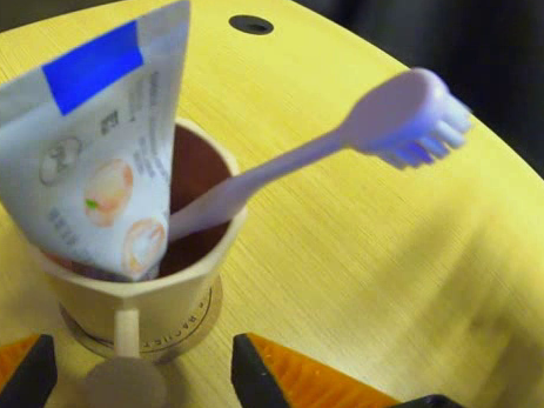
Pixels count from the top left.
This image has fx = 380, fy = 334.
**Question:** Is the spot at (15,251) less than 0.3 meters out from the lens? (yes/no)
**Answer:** yes

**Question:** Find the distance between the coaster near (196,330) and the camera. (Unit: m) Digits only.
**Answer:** 0.187

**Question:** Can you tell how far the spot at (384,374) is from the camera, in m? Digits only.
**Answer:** 0.204

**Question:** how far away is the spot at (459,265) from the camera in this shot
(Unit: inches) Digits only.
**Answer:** 10.9

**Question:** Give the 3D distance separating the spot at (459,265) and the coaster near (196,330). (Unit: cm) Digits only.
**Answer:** 21.5

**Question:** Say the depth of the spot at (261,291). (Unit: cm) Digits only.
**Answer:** 21.3

